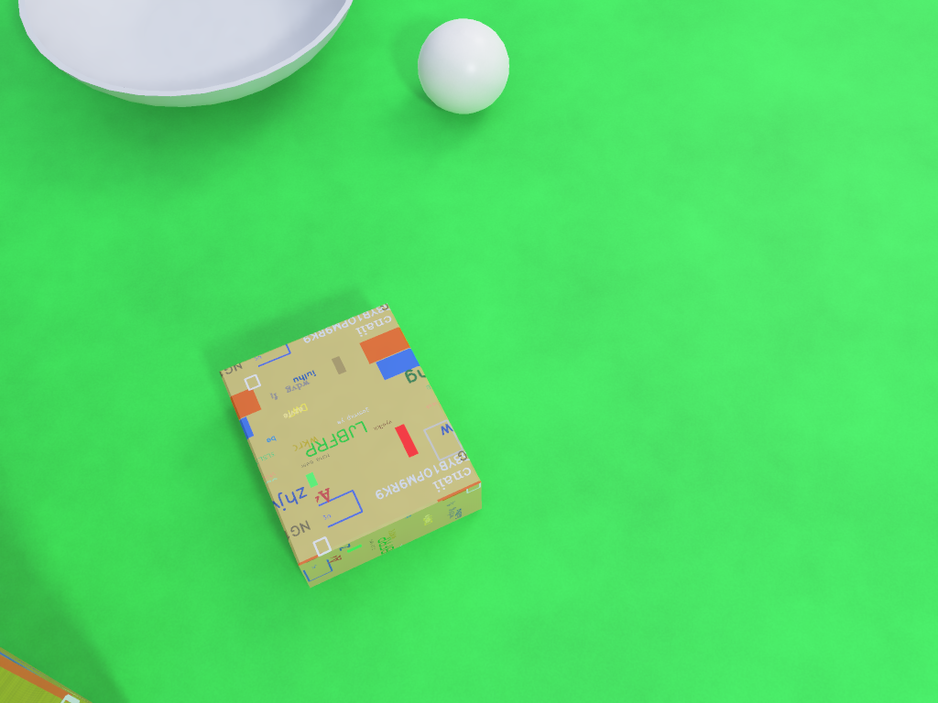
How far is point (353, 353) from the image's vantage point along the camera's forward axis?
385 millimetres

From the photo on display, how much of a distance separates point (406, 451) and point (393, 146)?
17.2 cm

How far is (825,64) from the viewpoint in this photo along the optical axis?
0.495m

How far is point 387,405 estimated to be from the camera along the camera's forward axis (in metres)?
0.374

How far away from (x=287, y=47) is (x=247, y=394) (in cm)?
20.9

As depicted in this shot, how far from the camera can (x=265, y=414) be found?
14.68 inches

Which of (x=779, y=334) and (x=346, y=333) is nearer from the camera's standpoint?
(x=346, y=333)

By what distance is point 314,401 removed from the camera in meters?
0.375

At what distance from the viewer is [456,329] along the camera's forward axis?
1.386 feet

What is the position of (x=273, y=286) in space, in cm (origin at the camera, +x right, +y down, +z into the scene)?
(-8.5, -2.8, 43.4)

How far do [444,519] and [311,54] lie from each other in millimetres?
225

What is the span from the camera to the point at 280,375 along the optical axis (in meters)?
0.381

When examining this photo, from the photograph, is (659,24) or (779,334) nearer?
(779,334)

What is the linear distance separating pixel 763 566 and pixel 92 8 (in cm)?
41.3

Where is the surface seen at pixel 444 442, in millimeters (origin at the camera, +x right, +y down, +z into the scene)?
(-9, 33, 366)

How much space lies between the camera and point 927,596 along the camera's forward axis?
14.31 inches

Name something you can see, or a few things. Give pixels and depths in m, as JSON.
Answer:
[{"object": "box", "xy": [351, 443], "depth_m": 0.366}]

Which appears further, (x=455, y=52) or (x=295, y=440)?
(x=455, y=52)
